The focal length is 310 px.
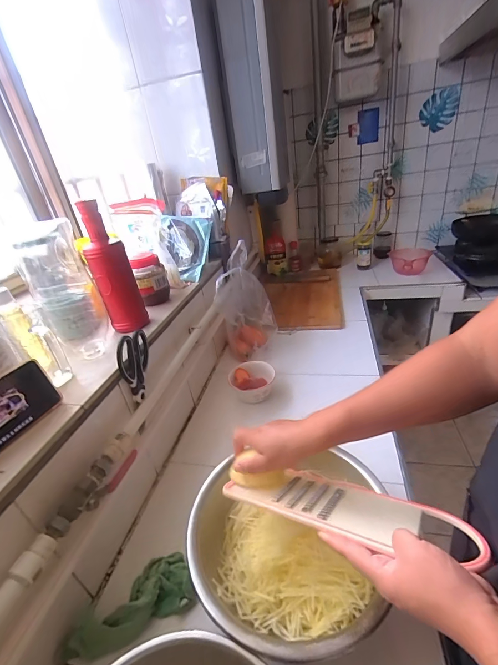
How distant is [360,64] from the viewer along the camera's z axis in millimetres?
1261

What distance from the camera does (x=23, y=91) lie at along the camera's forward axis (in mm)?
909

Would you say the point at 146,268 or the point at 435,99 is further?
the point at 435,99

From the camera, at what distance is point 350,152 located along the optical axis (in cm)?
151.0

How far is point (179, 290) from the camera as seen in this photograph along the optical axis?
802 millimetres

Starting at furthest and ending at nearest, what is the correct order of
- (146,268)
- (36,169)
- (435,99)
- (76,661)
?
(435,99) → (36,169) → (146,268) → (76,661)

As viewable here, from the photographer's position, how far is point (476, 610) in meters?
0.221

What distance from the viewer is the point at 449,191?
1462 millimetres

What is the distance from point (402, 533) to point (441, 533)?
43.64 inches

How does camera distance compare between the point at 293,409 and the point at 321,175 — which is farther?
the point at 321,175

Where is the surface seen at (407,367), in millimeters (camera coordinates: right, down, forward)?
(180, 40, 354)

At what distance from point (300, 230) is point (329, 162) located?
33.2cm

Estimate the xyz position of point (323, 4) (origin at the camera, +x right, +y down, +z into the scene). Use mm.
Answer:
(299, -1313, 1252)

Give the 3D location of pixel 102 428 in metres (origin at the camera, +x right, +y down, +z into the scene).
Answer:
(-0.222, 0.145, 0.474)

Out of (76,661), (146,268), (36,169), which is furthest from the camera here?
(36,169)

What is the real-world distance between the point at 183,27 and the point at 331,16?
32.66 inches

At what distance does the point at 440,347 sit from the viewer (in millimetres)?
341

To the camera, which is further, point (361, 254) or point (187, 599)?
point (361, 254)

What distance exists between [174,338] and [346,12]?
150.6 cm

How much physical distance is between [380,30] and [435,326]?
118.9 centimetres

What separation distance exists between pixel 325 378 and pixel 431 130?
1.316m

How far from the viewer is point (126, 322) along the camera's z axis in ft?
2.023

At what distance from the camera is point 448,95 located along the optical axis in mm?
1305
